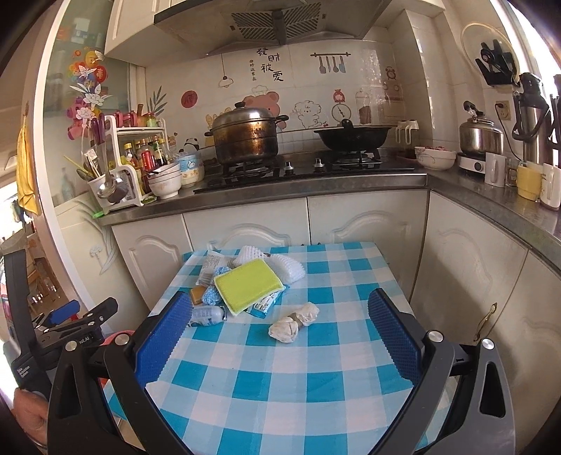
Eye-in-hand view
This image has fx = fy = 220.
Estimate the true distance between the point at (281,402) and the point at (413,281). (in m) 0.708
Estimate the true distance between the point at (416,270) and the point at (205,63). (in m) 1.434
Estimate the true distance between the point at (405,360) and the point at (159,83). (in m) 1.477
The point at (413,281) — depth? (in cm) 72.1
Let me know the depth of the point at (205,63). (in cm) 86.4
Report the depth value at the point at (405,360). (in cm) 6.4
